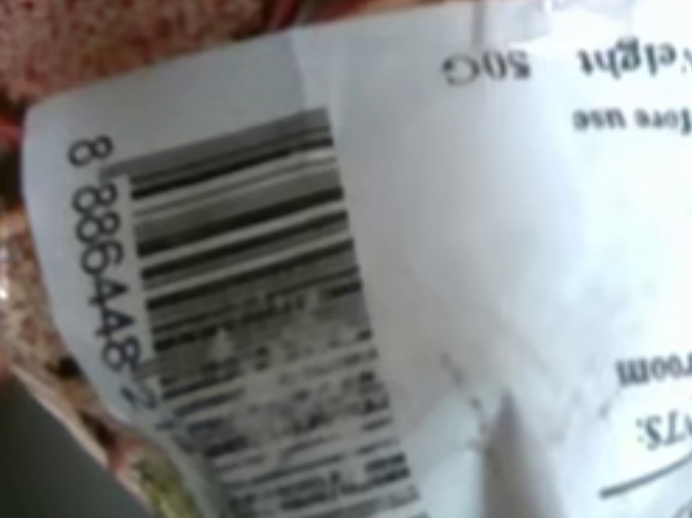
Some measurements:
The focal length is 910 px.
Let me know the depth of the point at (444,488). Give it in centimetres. 6.9
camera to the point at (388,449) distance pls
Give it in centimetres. 7.0
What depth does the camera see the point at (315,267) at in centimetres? 7.1
